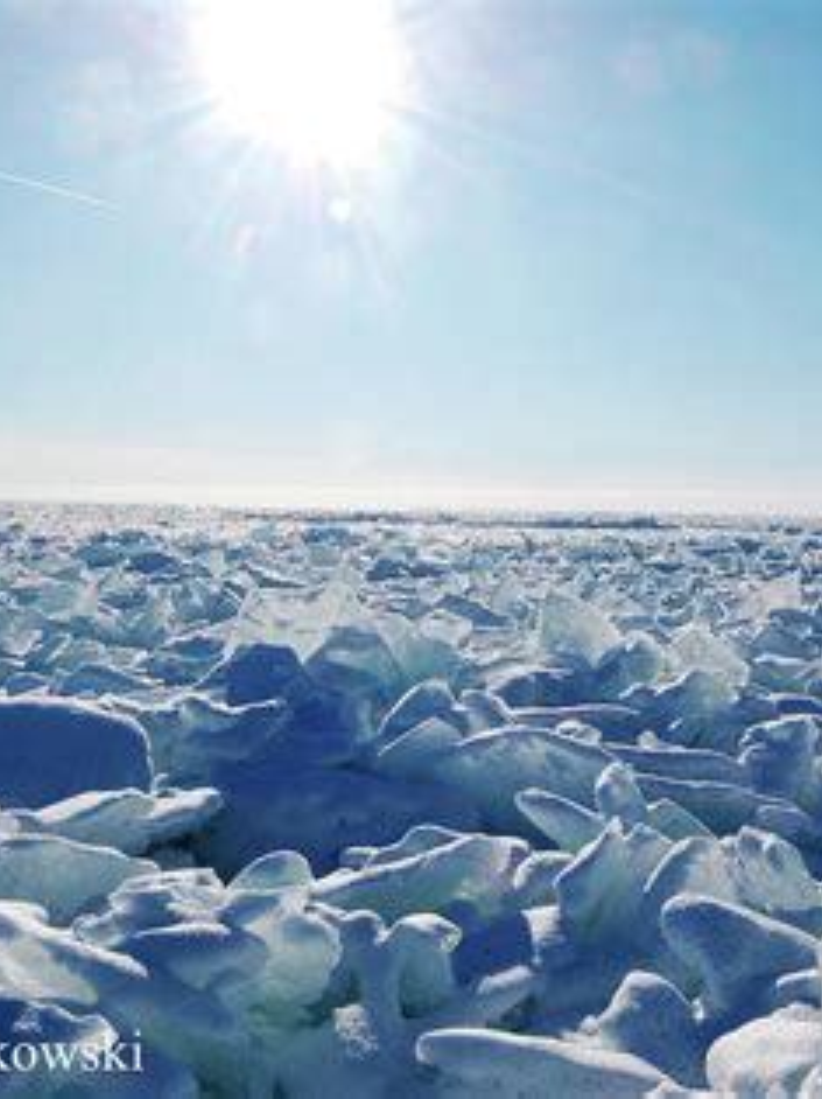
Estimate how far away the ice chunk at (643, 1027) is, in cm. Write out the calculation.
Edges: (595, 1020), (703, 1075)
Actual span: about 17.1 cm
Span in pixels = sqrt((703 - 595)^2 + (1075 - 1020)^2) = 121 px
Focal length: about 1260 px
Distance = focal length * actual span / span in pixels = 1260 * 17.1 / 121 = 178.1 cm
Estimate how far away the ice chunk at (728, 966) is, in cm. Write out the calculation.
Edges: (663, 940), (817, 941)
Actual span: about 23.1 cm
Span in pixels = sqrt((817 - 663)^2 + (941 - 940)^2) = 154 px
Distance = focal length * actual span / span in pixels = 1260 * 23.1 / 154 = 189.0 cm
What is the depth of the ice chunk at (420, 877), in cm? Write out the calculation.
Edges: (313, 891), (526, 855)
Actual span: about 38.6 cm
Span in pixels = sqrt((526 - 313)^2 + (891 - 855)^2) = 216 px
Distance = focal length * actual span / span in pixels = 1260 * 38.6 / 216 = 225.2 cm
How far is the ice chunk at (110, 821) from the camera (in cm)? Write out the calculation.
Edges: (23, 817), (217, 811)
Actual span: about 40.5 cm
Span in pixels = sqrt((217 - 23)^2 + (817 - 811)^2) = 194 px
Distance = focal length * actual span / span in pixels = 1260 * 40.5 / 194 = 263.0 cm
